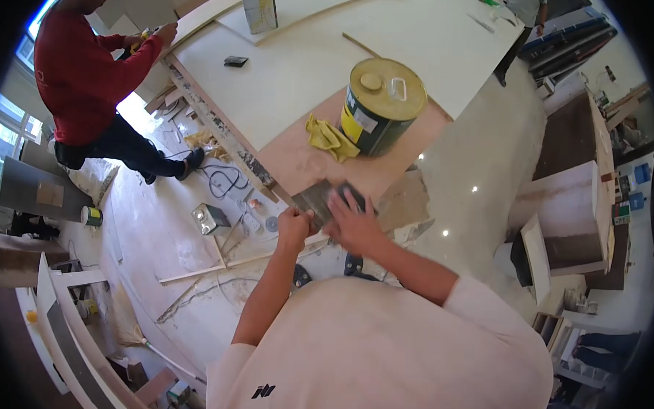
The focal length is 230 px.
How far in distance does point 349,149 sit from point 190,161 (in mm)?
1219

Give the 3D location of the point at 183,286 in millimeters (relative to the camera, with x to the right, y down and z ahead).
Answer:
(-978, 559, 1238)

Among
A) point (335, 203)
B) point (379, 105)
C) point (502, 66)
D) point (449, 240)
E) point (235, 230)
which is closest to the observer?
point (379, 105)

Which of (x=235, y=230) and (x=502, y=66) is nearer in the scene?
(x=235, y=230)

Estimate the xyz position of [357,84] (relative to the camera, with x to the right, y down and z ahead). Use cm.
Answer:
(5.9, -23.4, 39.1)

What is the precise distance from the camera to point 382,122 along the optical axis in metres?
0.402

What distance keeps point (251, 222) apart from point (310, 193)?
34.80 inches

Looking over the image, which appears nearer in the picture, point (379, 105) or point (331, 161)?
point (379, 105)

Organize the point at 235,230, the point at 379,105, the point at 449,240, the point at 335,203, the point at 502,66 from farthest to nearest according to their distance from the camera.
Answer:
the point at 502,66
the point at 449,240
the point at 235,230
the point at 335,203
the point at 379,105

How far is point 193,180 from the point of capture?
1.332 metres

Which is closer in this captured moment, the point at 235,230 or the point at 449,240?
the point at 235,230

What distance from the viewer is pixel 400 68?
0.402 metres

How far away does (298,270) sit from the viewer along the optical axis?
128.2 centimetres

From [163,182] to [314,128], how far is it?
1.357 metres

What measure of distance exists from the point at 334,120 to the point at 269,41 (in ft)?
1.331

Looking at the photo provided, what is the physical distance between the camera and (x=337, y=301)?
34.5cm

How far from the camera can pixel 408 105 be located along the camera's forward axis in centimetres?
39.2

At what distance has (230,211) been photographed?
129.9cm

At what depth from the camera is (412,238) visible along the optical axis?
1.383 meters

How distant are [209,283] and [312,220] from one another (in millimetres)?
1130

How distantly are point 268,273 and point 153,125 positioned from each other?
6.000 ft

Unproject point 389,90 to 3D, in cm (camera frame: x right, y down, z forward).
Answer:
(12.5, -22.8, 39.5)

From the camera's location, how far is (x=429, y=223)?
4.480 ft
